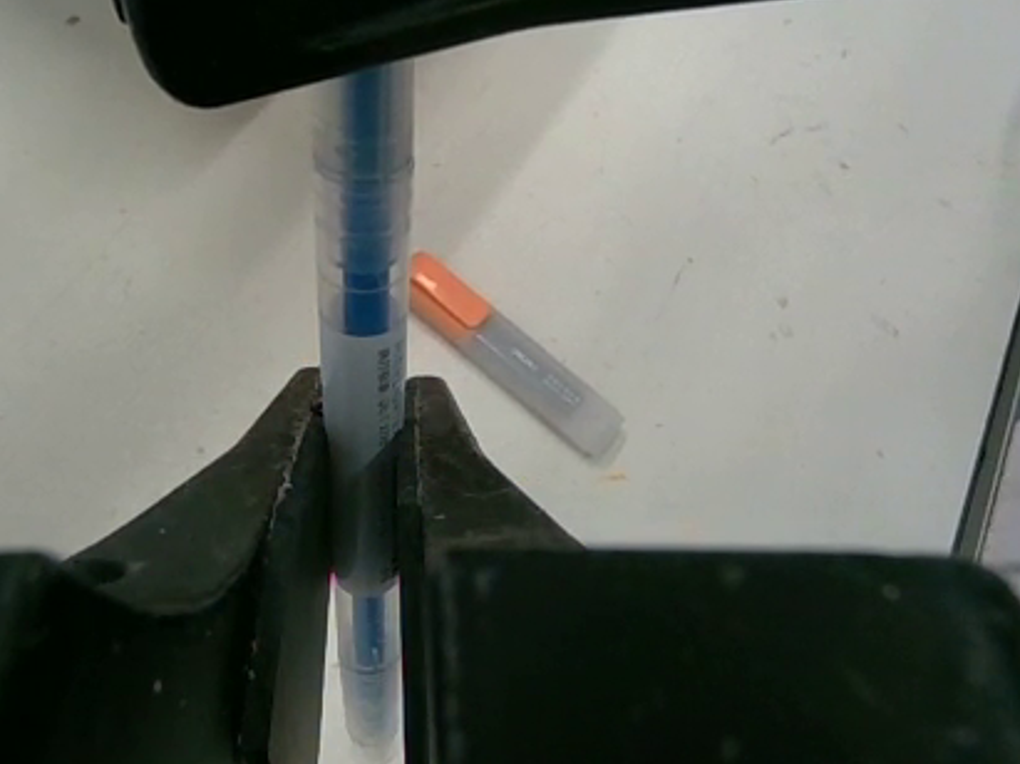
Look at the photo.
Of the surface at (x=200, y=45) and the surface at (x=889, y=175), the surface at (x=889, y=175) is lower.
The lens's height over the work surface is 0.382 m.
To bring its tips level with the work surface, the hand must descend 0.244 m.
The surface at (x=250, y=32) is 0.328 m above the work surface.
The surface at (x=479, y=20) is 0.327 m above the work surface.
